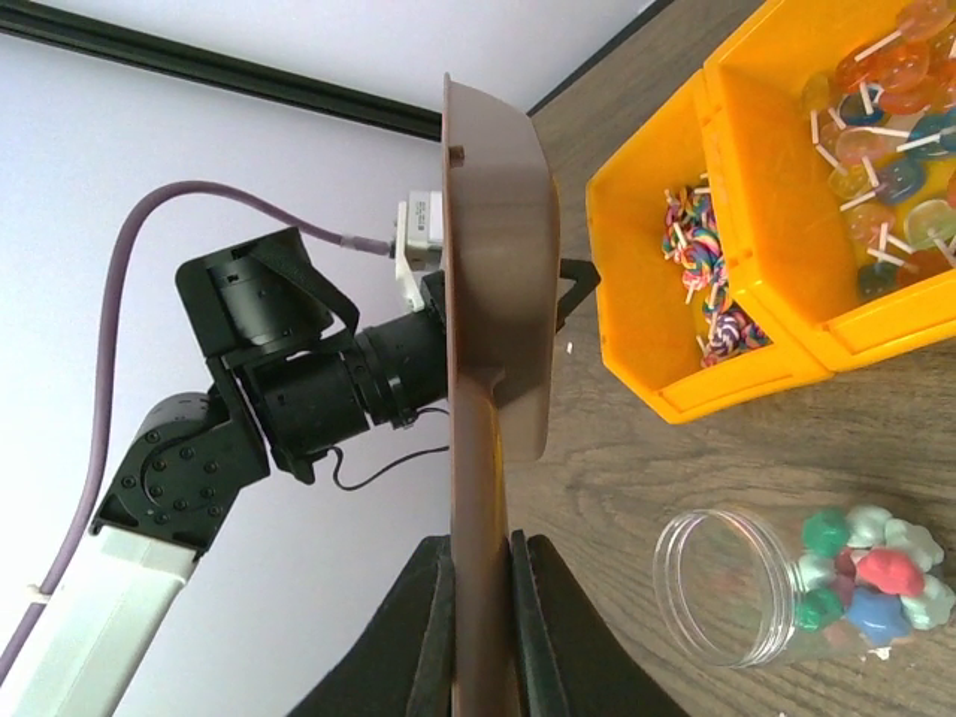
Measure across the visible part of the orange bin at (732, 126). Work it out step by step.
Actual size ≈ 19.0 cm
Edges: (730, 36), (792, 386)
Size in pixels = √((792 − 730)² + (386 − 36)²) = 355 px
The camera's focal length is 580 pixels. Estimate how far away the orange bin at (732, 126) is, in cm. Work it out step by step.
Distance = focal length × actual size ÷ size in pixels = 580 × 19.0 ÷ 355 = 31.0 cm
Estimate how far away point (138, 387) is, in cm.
65.2
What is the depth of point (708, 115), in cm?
32.0
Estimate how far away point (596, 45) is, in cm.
60.9
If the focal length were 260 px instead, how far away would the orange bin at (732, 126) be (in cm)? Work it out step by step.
Distance = focal length × actual size ÷ size in pixels = 260 × 19.0 ÷ 355 = 13.9 cm
